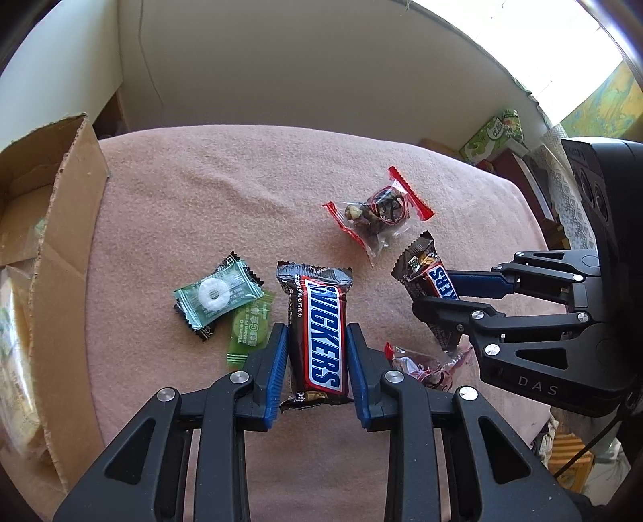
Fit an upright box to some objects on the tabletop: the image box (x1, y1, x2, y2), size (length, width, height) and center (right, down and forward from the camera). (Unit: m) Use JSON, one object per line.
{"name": "red clear candy wrapper", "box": [323, 166, 434, 265], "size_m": [0.075, 0.056, 0.029], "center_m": [0.045, -0.039, 0.182]}

